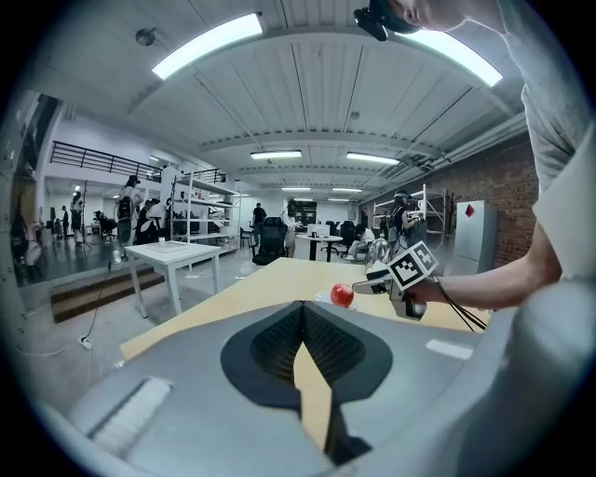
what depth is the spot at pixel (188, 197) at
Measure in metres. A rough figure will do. ~2.28 m.
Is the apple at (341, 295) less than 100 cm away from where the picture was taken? Yes.
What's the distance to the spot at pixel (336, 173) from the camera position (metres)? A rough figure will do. ~4.22 m.
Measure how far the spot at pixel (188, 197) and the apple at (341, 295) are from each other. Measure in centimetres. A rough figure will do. ~310 cm.
